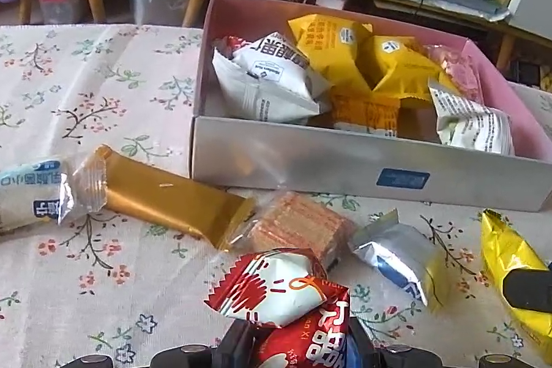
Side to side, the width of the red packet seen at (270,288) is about 33 millimetres.
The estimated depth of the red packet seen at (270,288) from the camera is 138 millimetres.
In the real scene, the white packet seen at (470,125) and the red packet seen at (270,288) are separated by 216 millimetres, point to point.
